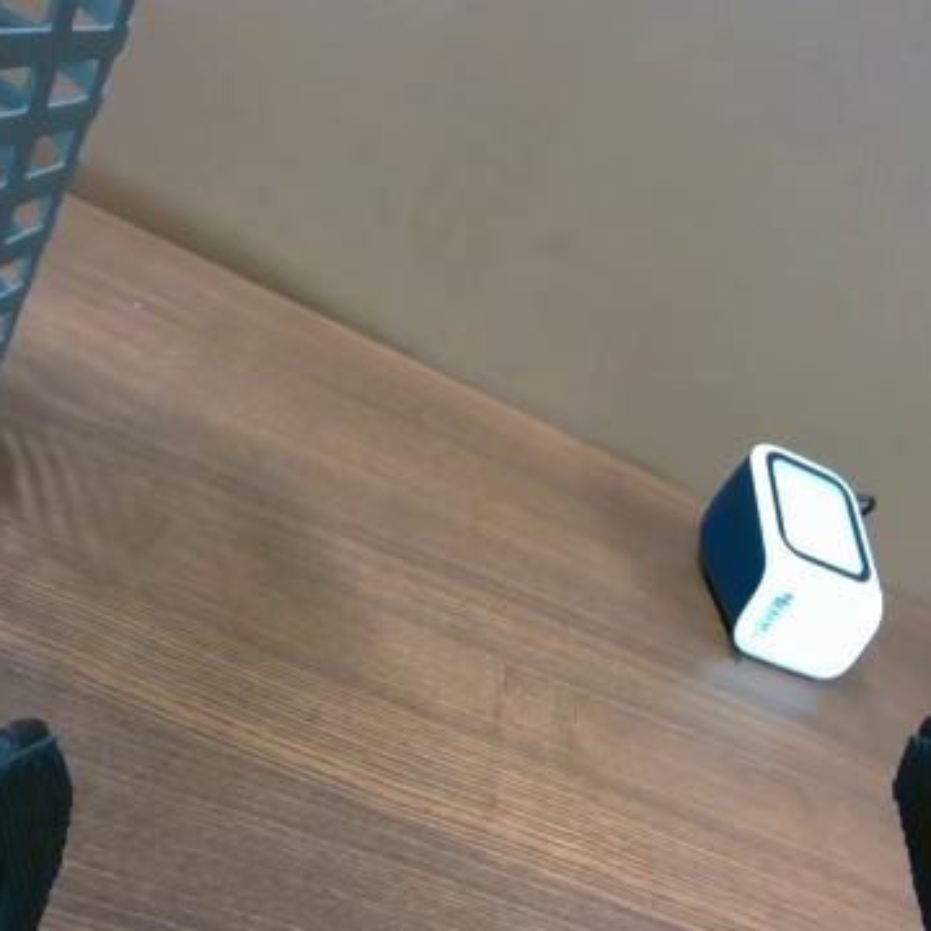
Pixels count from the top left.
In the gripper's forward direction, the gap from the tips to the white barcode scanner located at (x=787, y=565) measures 34 cm.
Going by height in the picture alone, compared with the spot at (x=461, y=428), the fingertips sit lower.
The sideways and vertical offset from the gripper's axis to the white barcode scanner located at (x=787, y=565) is 17 cm right and 19 cm down.
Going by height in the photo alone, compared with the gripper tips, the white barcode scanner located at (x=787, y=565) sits higher.
